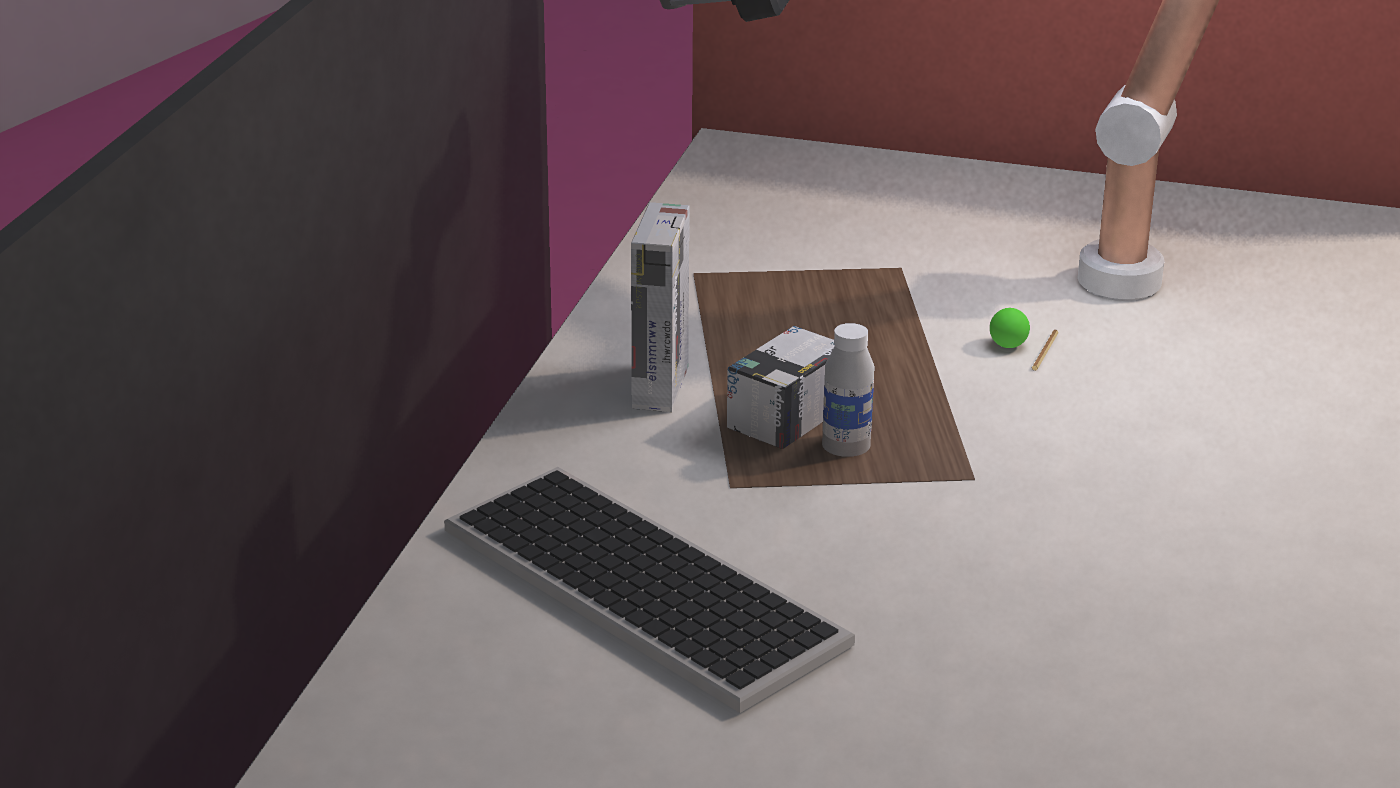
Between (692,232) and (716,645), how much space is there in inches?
31.37

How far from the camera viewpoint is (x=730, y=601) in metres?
1.900

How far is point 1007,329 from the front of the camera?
2.298 meters

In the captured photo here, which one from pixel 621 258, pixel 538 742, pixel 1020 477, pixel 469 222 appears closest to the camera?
pixel 538 742

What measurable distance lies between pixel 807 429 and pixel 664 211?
24.3cm

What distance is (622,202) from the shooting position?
14.065ft

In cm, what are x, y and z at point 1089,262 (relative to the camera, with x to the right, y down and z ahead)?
(40.1, -13.6, 241.7)

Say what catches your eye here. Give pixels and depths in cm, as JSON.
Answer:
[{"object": "ball", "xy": [1009, 327], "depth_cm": 229.8}, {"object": "box", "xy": [660, 306], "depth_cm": 215.1}]

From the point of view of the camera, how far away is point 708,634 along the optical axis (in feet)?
6.101

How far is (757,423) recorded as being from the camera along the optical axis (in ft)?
7.055

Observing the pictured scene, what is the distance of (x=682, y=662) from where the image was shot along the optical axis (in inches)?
72.10

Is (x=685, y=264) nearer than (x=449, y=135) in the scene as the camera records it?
Yes

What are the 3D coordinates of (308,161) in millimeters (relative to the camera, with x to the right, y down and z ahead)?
(-366, -217, 2192)

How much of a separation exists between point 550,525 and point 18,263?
20.18 inches

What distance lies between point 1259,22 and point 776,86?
557 mm

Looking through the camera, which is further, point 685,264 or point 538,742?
point 685,264

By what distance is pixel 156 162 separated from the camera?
1897 mm

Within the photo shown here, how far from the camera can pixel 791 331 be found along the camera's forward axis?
2.207 meters
